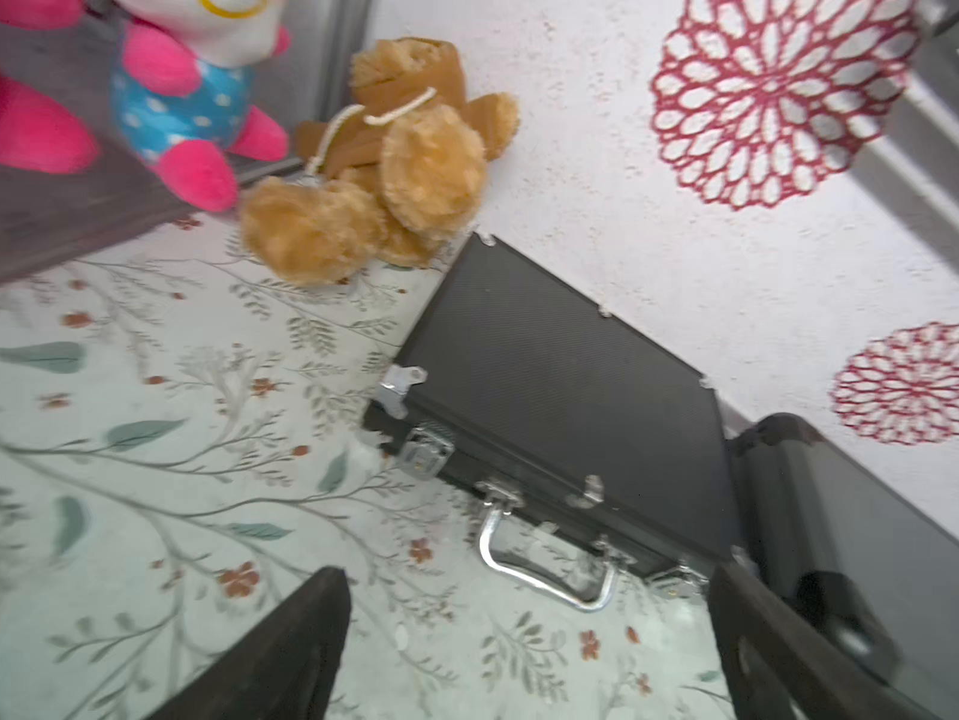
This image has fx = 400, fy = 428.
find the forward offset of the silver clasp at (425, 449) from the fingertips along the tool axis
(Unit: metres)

0.132 m more.

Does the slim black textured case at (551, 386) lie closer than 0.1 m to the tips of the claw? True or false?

False.

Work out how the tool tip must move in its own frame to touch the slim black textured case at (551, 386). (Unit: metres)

It's 0.008 m right, 0.064 m down and 0.193 m forward in the gripper's frame.

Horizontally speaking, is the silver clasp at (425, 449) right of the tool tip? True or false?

False.

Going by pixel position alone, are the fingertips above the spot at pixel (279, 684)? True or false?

True.

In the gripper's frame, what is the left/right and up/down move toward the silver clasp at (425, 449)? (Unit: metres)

The alignment correction needed for the silver clasp at (425, 449) in the gripper frame is 0.069 m left and 0.070 m down.

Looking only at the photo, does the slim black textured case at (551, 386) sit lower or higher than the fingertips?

In the photo, the slim black textured case at (551, 386) appears higher than the fingertips.

